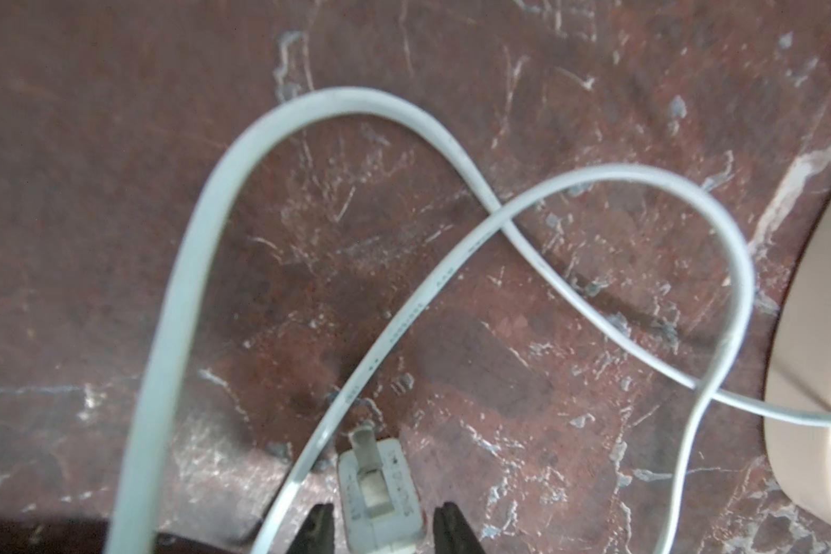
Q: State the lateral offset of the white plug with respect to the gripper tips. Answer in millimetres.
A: 2 right
